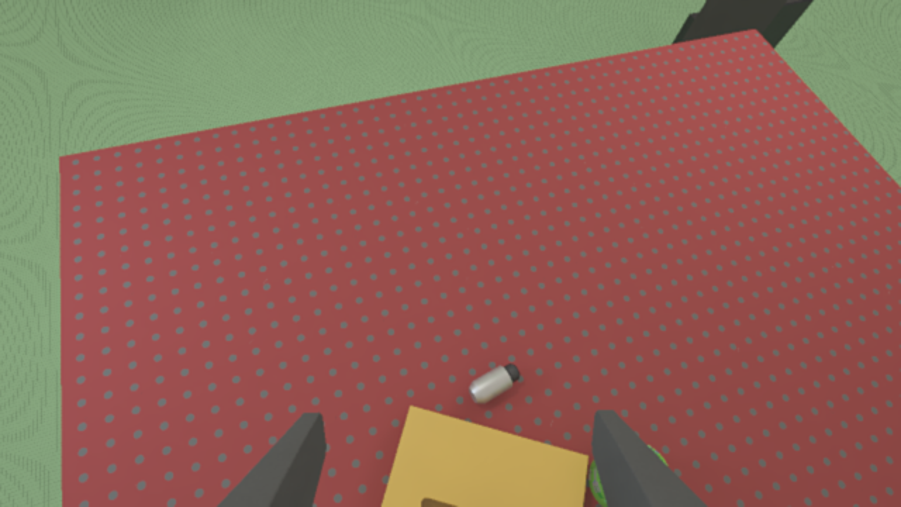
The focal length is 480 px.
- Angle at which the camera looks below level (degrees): 61
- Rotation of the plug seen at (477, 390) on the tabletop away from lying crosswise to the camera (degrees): 30
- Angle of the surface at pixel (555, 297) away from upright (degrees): 90
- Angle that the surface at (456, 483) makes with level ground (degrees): 0
